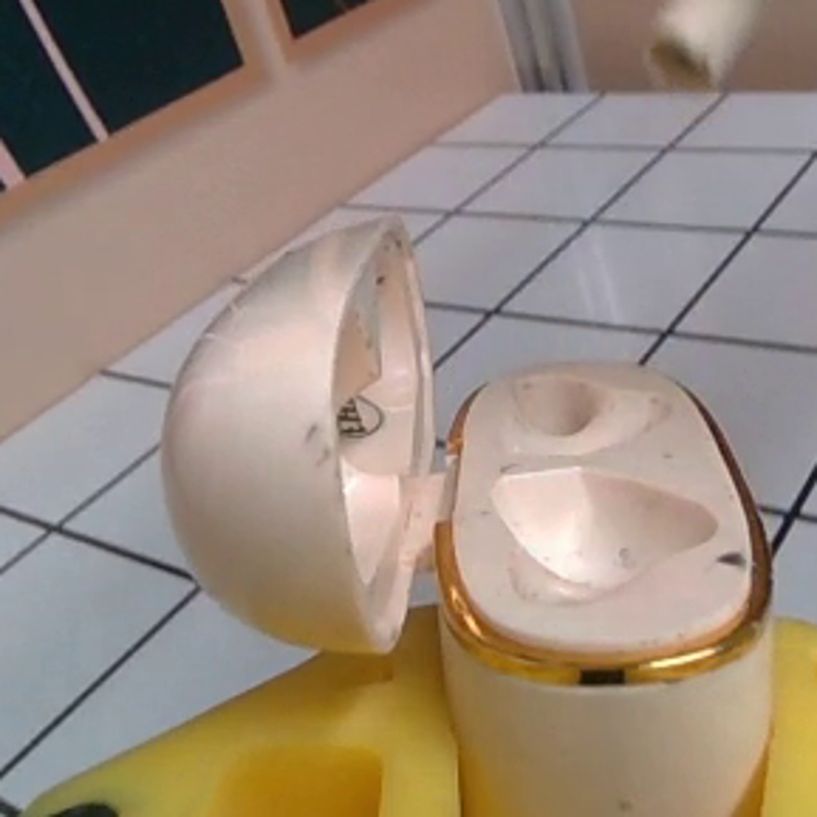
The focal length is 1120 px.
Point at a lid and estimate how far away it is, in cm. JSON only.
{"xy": [295, 436], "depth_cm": 6.5}
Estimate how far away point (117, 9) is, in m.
0.601
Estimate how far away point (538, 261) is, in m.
0.608
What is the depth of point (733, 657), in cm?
6.5
